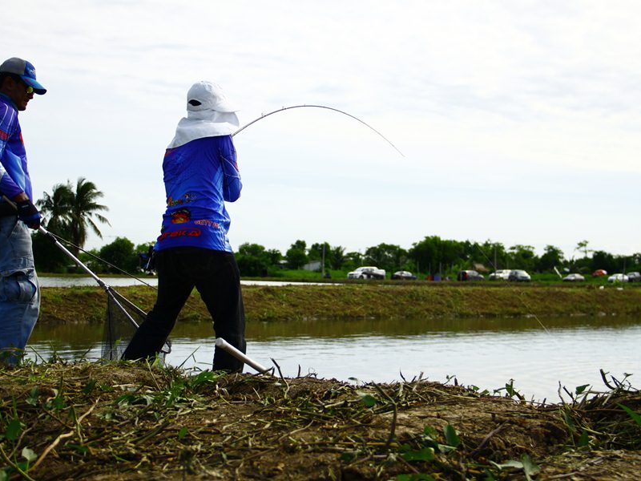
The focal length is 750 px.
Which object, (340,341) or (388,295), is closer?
(340,341)

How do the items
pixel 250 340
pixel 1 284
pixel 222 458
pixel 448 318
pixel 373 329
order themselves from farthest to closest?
pixel 448 318
pixel 373 329
pixel 250 340
pixel 1 284
pixel 222 458

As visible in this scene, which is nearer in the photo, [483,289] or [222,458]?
[222,458]

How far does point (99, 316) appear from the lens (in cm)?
1314

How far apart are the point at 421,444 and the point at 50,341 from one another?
25.3 feet

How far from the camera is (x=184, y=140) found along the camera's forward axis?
481 centimetres

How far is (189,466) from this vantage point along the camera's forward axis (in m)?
2.22

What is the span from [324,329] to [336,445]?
1084 centimetres

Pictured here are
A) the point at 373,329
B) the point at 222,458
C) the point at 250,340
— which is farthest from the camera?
the point at 373,329

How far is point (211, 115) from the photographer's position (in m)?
4.92

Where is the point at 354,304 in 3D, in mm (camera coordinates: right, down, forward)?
(814, 1522, 17937)

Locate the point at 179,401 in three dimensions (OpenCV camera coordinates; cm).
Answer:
(-57, 64, 301)

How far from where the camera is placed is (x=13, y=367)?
3.61 metres

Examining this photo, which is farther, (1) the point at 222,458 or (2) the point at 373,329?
(2) the point at 373,329

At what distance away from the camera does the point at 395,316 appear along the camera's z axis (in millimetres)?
17781

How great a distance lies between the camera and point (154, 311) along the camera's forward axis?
4645 mm

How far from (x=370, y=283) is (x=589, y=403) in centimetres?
2808

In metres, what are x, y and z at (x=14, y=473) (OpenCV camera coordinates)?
(-0.93, 0.71, 2.29)

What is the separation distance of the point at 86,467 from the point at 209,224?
8.10ft

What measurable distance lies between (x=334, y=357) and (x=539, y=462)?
6074 millimetres

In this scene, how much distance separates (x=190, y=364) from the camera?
23.7 feet

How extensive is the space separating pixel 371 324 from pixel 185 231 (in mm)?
10881

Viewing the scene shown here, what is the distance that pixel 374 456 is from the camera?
2.30 m
